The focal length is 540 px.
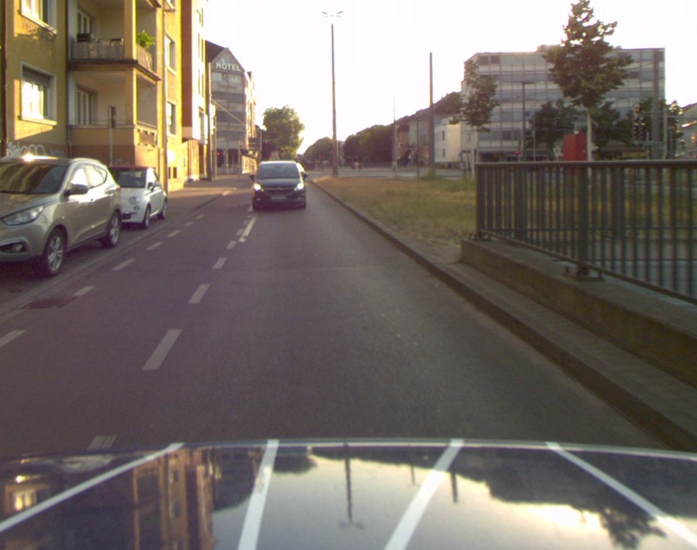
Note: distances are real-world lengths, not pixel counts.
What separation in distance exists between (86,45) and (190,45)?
1762 cm

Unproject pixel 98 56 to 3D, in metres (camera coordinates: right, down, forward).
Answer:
(-9.61, -8.30, 18.79)

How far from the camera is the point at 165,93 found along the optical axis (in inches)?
920

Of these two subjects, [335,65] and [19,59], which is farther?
[335,65]

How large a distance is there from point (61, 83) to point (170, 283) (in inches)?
586

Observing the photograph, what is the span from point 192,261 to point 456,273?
447cm

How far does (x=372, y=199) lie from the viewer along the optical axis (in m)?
20.2

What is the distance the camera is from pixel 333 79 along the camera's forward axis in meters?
45.2

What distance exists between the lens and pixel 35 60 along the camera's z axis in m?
15.9

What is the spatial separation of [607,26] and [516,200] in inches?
516

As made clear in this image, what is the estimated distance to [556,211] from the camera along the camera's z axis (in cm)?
527

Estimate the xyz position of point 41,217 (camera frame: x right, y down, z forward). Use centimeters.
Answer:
(-411, -74, 681)

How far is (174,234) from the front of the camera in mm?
12638

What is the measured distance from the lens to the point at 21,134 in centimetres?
1543

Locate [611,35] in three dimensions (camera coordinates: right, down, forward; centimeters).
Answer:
(764, -702, 1604)

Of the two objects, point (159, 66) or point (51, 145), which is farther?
point (159, 66)

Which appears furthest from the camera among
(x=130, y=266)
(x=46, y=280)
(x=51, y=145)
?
(x=51, y=145)

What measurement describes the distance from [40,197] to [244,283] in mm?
4244

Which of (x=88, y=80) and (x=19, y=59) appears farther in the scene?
(x=88, y=80)

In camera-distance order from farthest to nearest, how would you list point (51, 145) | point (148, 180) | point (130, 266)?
1. point (51, 145)
2. point (148, 180)
3. point (130, 266)

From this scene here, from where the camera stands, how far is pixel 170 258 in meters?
9.62

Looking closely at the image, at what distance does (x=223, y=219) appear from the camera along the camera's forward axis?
1601cm

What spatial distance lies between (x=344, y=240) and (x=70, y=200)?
5798 millimetres
